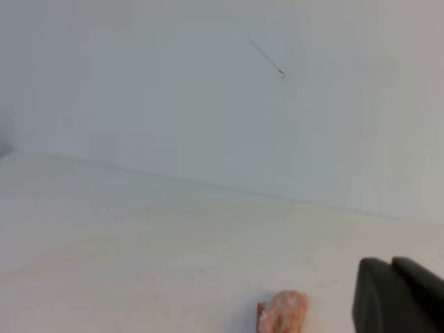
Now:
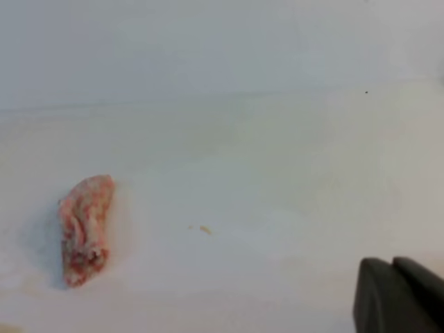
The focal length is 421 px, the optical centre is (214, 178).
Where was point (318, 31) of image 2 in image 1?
out of view
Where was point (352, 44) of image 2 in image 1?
out of view
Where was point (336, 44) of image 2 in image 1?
out of view
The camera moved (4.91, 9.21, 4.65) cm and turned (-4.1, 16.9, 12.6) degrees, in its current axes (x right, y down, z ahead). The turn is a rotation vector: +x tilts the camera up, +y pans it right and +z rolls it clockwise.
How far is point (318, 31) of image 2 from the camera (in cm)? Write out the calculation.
Same point in image 1: out of view, so can't triangulate
Depth ~ 46.9 cm
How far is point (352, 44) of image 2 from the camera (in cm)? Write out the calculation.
Same point in image 1: out of view, so can't triangulate
Depth ~ 47.9 cm
